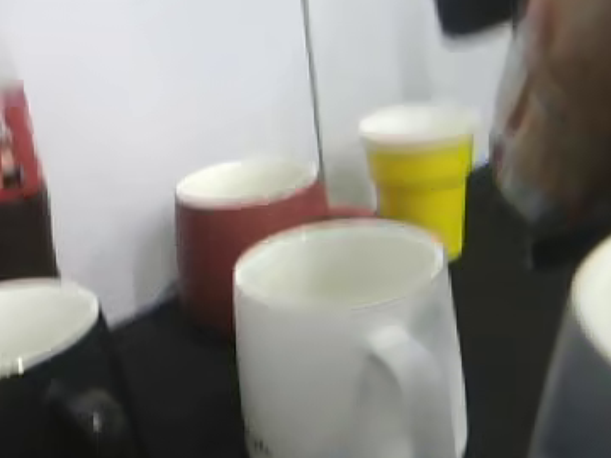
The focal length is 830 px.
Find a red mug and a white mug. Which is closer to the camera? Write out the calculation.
Red mug: pixel (241, 226), depth ~ 42.4 cm
White mug: pixel (352, 362), depth ~ 28.6 cm
Depths: 28.6 < 42.4
Closer: white mug
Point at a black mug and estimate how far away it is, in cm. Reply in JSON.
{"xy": [12, 413], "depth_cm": 27.7}
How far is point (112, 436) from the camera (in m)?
0.267
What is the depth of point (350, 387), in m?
0.289
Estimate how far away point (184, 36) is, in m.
0.493
